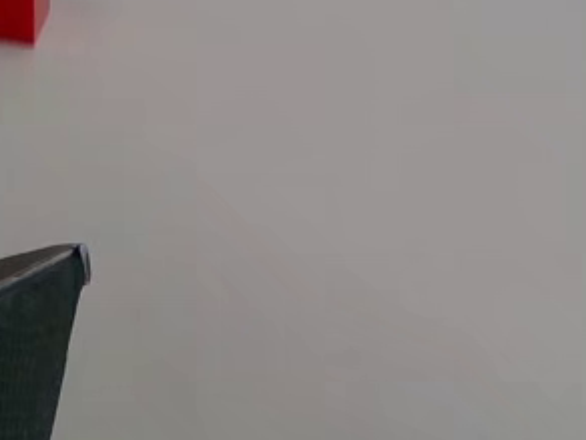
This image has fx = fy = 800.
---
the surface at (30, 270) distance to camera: 3 inches
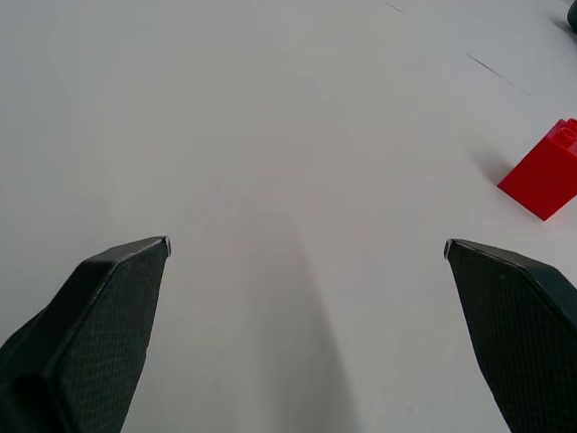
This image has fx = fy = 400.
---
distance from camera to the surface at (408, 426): 5 inches
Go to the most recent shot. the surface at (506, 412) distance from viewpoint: 3 inches
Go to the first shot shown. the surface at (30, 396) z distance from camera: 3 inches
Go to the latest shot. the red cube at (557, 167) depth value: 8 inches
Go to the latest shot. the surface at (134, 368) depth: 3 inches
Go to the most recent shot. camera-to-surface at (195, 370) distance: 5 inches
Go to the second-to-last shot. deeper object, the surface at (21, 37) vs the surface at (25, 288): The surface at (21, 37)
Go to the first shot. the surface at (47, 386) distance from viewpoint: 3 inches
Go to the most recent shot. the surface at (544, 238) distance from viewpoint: 8 inches
